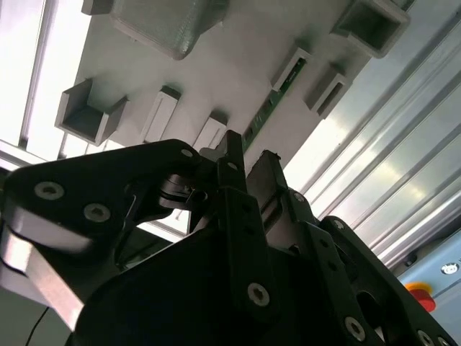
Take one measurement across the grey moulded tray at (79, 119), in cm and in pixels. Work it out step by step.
True span ≈ 4.9 cm
Opposite edges: (61, 98), (118, 123)
Apparent span = √((118 - 61)² + (123 - 98)²) = 62 px
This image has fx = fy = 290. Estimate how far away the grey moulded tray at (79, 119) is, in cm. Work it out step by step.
Depth = focal length × true span / apparent span = 290 × 4.9 / 62 = 22.9 cm
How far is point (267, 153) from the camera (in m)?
0.154
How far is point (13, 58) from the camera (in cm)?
24.8
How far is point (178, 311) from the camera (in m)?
0.062
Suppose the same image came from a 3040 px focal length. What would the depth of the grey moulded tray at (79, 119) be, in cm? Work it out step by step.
Depth = focal length × true span / apparent span = 3040 × 4.9 / 62 = 240.3 cm
